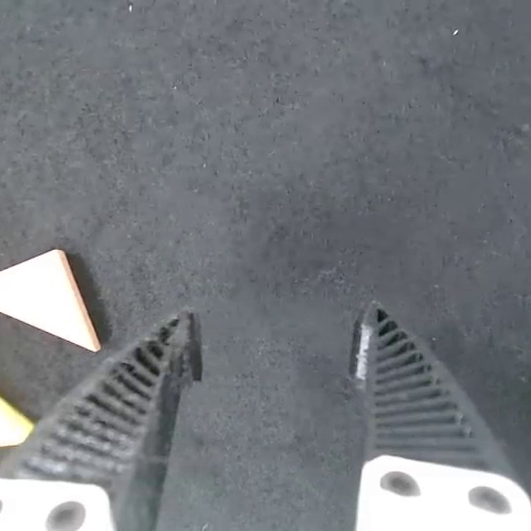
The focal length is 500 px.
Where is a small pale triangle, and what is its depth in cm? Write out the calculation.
Pixel: (37, 292)
Edge pixels: (25, 322), (55, 250)
Span in the image = sqrt((55 - 25)**2 + (322 - 250)**2) = 78 px
Actual span ~ 2.6 cm
Distance from the camera = focal length * actual span / span in the image = 500 * 2.6 / 78 = 16.7 cm
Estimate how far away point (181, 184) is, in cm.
16.8
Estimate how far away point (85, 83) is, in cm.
17.0
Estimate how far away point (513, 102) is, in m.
0.168
